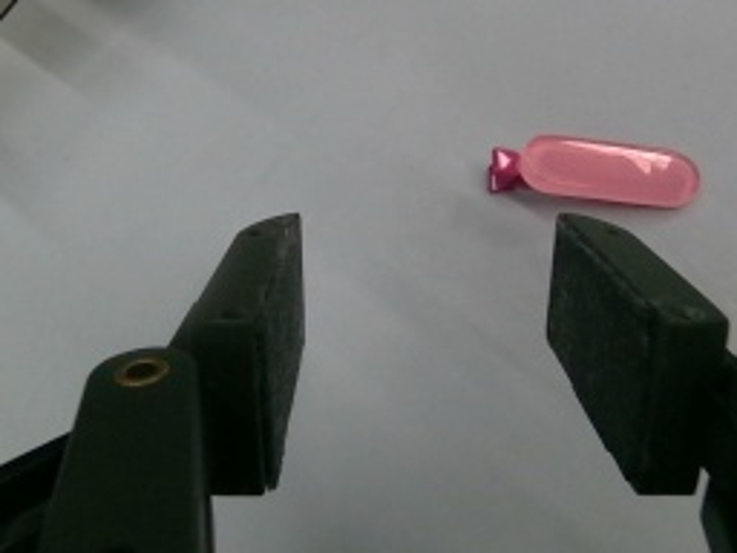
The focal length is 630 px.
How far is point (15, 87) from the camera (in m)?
0.197
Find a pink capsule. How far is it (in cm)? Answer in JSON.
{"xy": [588, 168], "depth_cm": 15.7}
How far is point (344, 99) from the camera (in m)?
0.180
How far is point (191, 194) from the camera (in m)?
0.175
